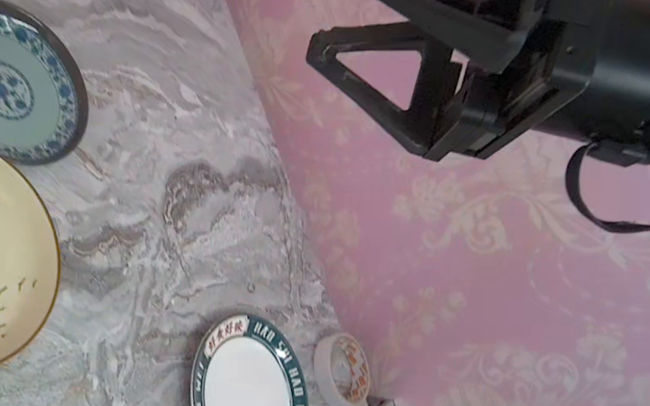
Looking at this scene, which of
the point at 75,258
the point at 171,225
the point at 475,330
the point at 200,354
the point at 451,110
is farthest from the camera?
the point at 475,330

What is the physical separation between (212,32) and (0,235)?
0.427 meters

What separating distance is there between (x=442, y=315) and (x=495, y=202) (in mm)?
155

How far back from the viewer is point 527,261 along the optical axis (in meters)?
0.731

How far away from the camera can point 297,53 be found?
32.99 inches

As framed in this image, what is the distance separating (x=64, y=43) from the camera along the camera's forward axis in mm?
556

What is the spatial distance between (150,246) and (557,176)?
0.459 metres

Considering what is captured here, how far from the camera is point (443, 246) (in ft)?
2.543

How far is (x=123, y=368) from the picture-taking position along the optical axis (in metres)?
0.487

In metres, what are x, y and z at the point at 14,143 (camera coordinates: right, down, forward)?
(-0.280, -0.053, 0.467)

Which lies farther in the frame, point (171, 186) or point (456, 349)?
point (456, 349)

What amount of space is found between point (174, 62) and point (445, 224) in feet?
1.288

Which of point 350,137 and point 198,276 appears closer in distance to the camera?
point 198,276

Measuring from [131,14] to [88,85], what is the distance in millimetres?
125

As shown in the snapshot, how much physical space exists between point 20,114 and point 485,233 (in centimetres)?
55.4

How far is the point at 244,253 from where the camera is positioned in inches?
26.70

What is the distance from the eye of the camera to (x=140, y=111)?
61.2 cm

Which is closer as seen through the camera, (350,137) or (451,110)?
(451,110)

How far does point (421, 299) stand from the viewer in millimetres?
798

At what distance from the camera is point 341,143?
0.826 meters

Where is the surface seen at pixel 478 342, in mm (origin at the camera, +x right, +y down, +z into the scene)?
(192, 173, 770)

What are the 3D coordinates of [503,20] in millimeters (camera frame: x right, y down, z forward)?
(56, -55, 213)

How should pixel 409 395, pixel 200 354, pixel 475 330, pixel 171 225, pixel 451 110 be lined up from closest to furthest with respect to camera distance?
pixel 451 110 < pixel 200 354 < pixel 171 225 < pixel 475 330 < pixel 409 395
